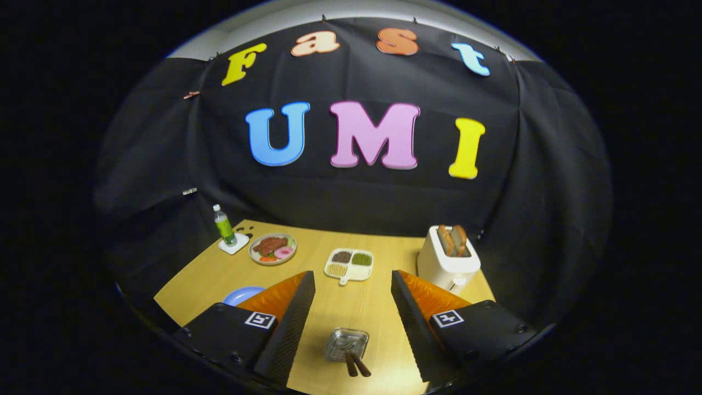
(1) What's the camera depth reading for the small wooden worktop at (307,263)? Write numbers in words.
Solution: Sixty-three centimetres
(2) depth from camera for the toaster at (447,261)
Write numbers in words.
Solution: Thirty-six centimetres
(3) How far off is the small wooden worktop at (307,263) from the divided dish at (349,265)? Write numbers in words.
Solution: Sixteen centimetres
